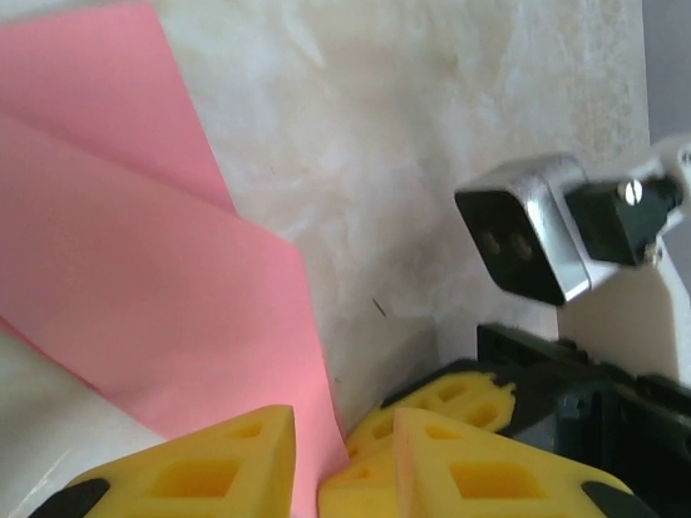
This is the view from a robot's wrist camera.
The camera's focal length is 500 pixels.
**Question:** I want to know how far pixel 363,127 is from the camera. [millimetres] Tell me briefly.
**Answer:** The range from the camera to pixel 363,127 is 166 mm.

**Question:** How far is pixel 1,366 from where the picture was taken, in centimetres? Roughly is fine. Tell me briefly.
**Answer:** The estimated depth of pixel 1,366 from the camera is 9 cm.

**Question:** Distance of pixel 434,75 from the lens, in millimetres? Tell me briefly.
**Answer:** From the lens, pixel 434,75 is about 198 mm away.

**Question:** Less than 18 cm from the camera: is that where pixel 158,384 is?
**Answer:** yes

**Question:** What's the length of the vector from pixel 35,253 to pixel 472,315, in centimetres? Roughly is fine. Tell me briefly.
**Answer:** Pixel 472,315 lies at a distance from pixel 35,253 of about 18 cm.

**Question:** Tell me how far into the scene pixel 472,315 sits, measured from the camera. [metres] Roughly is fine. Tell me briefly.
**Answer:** From the lens, pixel 472,315 is about 0.22 m away.

